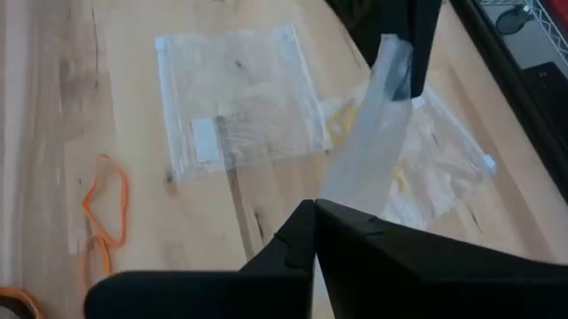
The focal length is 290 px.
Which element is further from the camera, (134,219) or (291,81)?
(291,81)

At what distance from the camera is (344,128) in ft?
1.00

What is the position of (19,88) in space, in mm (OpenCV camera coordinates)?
(-245, -68, 262)

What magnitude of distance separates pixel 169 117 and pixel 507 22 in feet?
5.84

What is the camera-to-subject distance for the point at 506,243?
28.8cm

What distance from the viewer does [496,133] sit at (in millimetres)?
336

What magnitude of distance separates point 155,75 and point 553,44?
1295 millimetres

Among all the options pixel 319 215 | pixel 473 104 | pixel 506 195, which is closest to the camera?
pixel 319 215

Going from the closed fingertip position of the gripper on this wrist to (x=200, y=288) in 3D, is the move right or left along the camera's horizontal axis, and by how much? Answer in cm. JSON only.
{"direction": "left", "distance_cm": 2.1}

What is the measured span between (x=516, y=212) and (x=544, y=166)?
0.254 feet

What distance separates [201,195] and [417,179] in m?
0.22

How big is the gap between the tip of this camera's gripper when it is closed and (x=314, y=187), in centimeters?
16.7

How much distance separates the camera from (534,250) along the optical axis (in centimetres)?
29.0

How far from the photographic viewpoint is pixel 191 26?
12.51 inches

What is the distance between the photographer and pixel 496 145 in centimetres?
32.9

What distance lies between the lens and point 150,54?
29.7 centimetres

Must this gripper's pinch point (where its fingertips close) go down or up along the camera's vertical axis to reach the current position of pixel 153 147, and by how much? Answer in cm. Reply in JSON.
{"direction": "up", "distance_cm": 3.2}

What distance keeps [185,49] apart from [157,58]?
3.1cm

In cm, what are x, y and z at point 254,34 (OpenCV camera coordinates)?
(-3.6, -14.6, 32.8)

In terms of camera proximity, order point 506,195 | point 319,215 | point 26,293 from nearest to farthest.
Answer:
point 319,215 < point 26,293 < point 506,195

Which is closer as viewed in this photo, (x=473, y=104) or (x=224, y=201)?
(x=224, y=201)

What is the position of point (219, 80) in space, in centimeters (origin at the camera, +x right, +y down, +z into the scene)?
(-6.9, -8.5, 29.9)

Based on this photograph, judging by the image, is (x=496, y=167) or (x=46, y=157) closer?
(x=46, y=157)

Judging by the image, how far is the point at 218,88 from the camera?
0.30 metres

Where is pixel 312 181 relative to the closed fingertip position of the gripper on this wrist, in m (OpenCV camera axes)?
(0.016, 0.000, 0.168)

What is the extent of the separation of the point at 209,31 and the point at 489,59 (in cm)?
35.3

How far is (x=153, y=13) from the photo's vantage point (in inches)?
12.40
